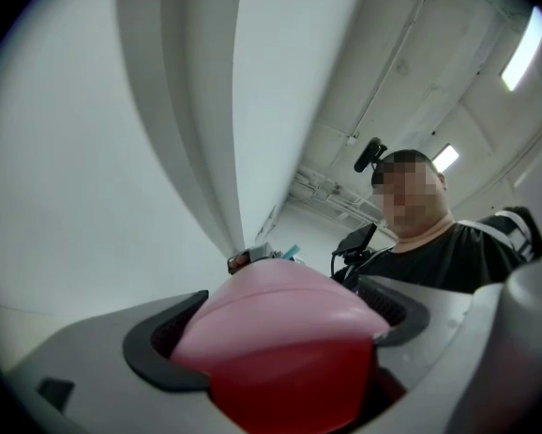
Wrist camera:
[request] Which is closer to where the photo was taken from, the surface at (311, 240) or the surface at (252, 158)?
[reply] The surface at (252, 158)
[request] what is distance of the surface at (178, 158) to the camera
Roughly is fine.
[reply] 0.4 m
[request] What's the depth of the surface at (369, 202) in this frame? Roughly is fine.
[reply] 2.0 m
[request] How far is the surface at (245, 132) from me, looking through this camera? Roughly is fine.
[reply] 0.4 m
